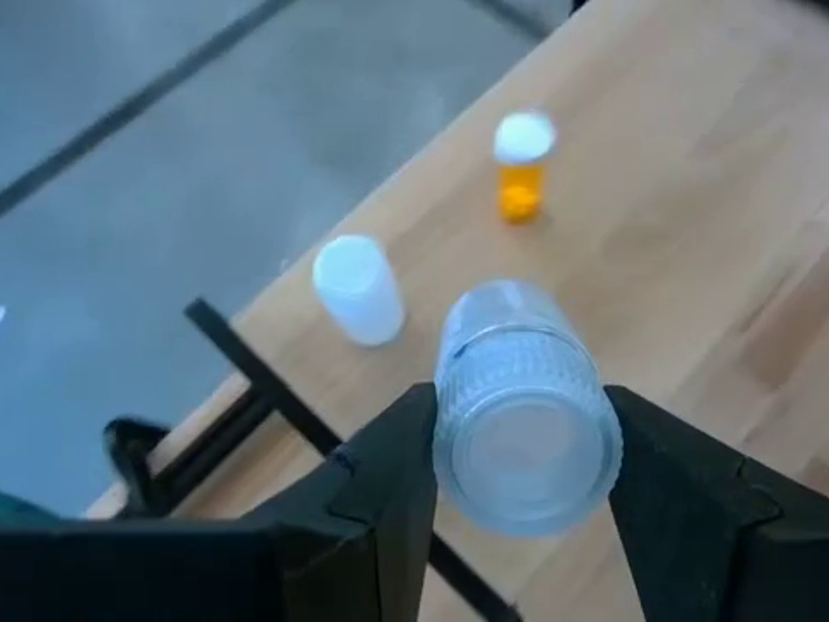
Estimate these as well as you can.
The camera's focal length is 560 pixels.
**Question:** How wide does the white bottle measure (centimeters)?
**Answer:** about 3.3 cm

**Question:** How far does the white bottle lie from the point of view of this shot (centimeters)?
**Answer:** about 23.3 cm

